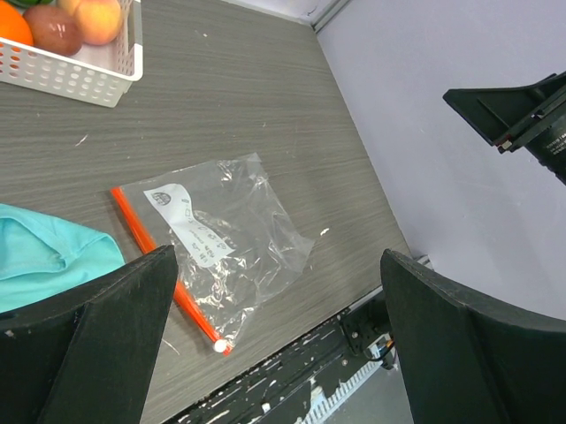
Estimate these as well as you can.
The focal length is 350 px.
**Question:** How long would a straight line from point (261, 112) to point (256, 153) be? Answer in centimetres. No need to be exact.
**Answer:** 14

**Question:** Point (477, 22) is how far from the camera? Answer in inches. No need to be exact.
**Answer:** 29

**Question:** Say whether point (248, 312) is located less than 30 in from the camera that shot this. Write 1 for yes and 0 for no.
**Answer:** 1

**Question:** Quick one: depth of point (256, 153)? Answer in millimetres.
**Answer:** 611

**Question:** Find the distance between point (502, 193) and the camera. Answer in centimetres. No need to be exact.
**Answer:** 77

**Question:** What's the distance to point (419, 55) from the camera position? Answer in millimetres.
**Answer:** 836

